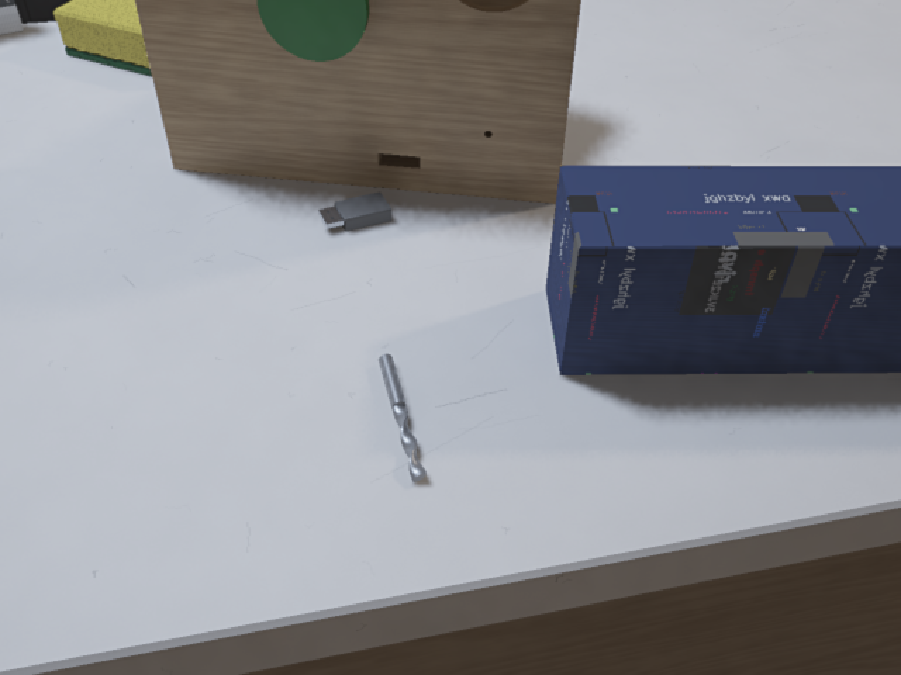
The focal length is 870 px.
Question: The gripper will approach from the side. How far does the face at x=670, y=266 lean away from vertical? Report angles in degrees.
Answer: 0°

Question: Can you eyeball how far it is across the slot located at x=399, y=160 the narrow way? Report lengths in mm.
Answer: 7 millimetres

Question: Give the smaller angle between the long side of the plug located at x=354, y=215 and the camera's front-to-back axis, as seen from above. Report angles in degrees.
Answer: 66°

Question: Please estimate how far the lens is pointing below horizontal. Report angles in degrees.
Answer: 43°

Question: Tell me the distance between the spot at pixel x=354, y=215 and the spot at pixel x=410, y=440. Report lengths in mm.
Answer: 148 millimetres

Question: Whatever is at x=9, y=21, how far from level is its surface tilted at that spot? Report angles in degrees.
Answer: 90°

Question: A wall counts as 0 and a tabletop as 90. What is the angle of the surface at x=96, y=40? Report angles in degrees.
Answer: 0°

